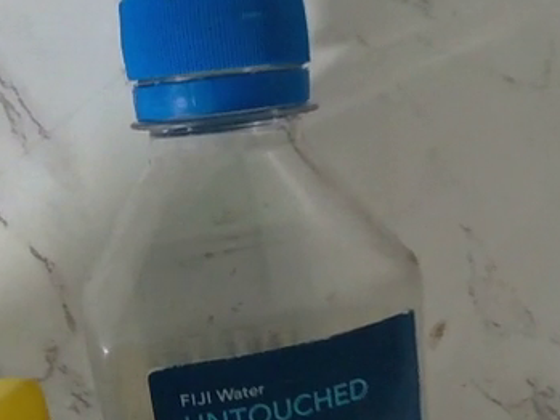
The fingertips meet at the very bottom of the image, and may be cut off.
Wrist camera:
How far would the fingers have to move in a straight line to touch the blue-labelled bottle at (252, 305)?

1.9 centimetres

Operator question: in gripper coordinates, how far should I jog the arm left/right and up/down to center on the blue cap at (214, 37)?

Left by 1.4 centimetres / up by 5.1 centimetres

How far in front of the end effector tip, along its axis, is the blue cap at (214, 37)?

2.2 centimetres

